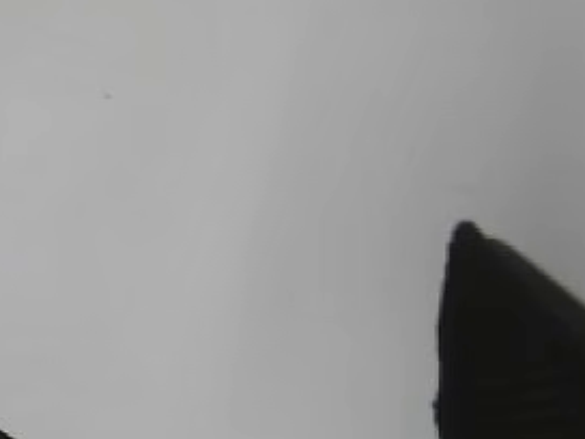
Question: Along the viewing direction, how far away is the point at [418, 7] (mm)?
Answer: 445

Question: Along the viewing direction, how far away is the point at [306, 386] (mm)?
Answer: 407

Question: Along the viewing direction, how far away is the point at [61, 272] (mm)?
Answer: 419

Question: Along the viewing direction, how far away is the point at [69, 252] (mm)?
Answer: 421

